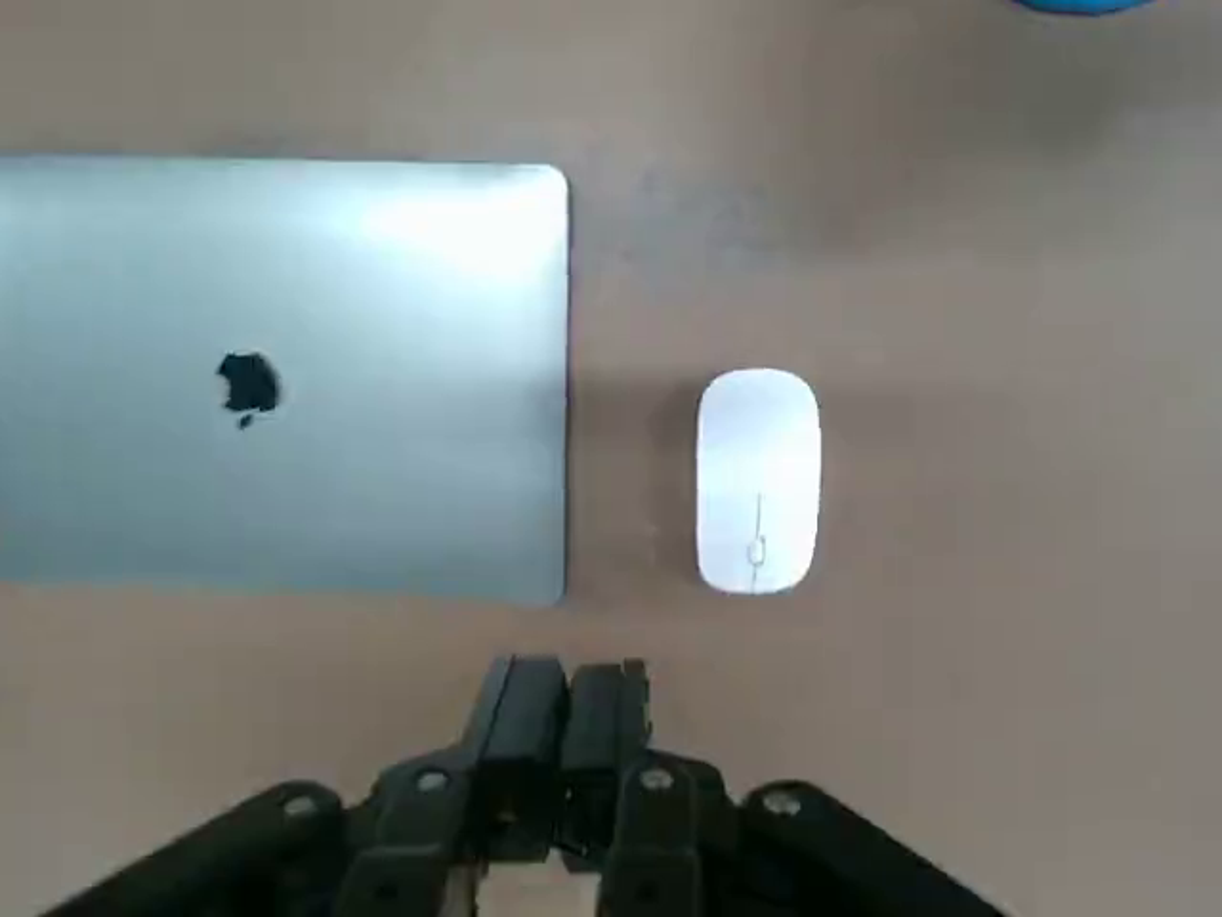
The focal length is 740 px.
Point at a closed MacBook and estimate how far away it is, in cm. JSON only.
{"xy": [287, 373], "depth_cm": 35.7}
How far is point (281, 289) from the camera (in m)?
0.35
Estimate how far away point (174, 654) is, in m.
0.40
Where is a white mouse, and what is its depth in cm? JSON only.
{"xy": [758, 478], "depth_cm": 35.4}
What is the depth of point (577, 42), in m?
0.33
